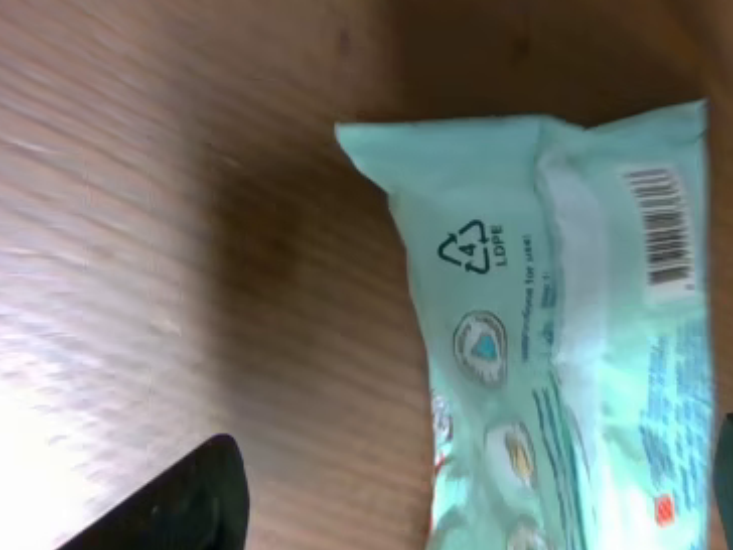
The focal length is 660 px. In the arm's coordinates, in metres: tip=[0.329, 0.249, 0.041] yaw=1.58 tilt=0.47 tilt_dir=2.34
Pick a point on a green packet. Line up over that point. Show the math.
Green packet: at (546, 208)
Going straight down, the gripper lands at: (386, 383)
Gap right in the image ≈ 0.023 m
Gap up in the image ≈ 0.039 m
Image right, in the arm's axes = (cos(yaw), sin(yaw)) = (cos(1.58), sin(1.58)) = (-0.009, 1.000)
Image up, in the arm's axes = (-sin(yaw), cos(yaw)) = (-1.000, -0.009)
Move = gap right × image right + gap up × image up = 0.023 × (-0.009, 1.000) + 0.039 × (-1.000, -0.009) = (-0.039, 0.023) m
New position = tip + move = (0.329, 0.249) + (-0.039, 0.023) = (0.290, 0.272) m
Length of the move = √((-0.039)² + 0.023²) = 0.045 m
Lined up already (within 0.02 m)? 0.045 ≥ 0.02, so no
